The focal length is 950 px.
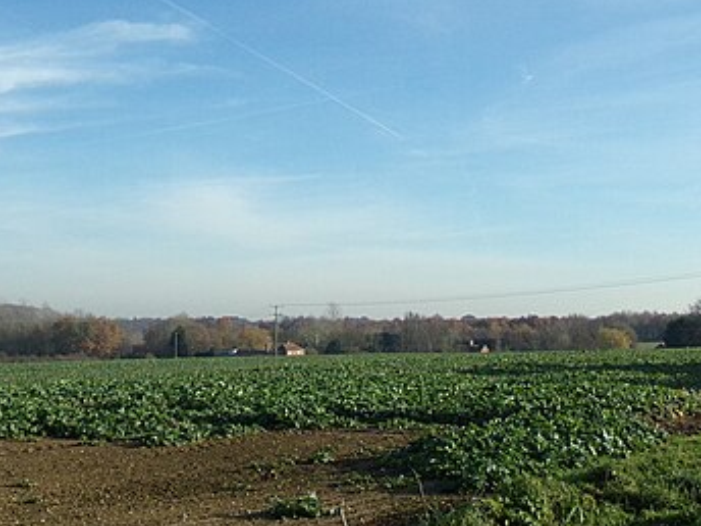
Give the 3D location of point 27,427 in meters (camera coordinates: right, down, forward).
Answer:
(-7.52, 3.84, 21.62)

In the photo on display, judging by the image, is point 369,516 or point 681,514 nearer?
point 681,514

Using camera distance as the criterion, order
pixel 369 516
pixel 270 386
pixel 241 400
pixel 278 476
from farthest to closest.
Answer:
pixel 270 386 → pixel 241 400 → pixel 278 476 → pixel 369 516

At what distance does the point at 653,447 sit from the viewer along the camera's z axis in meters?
15.7

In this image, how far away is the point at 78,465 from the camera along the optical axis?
16.1 metres

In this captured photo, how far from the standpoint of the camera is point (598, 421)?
58.7 ft

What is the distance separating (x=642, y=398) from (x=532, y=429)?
8.28m

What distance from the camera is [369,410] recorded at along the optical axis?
23.2 meters

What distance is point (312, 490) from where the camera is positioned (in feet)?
43.2

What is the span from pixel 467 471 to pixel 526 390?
1295cm

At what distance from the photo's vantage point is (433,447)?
15064mm

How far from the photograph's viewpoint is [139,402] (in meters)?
25.6

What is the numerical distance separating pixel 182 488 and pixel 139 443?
20.1 feet

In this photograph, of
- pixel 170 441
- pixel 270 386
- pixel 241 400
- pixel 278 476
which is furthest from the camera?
pixel 270 386

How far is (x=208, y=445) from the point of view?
1879 cm

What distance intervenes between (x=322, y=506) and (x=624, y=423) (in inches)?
338

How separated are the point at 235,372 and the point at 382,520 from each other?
39698 millimetres

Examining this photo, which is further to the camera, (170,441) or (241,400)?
(241,400)

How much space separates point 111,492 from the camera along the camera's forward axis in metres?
13.2

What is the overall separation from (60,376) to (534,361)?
88.4 feet

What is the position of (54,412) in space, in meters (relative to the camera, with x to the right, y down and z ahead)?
(-7.39, 3.76, 23.22)

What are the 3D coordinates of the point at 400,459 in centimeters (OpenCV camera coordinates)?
(79, 317, 1509)
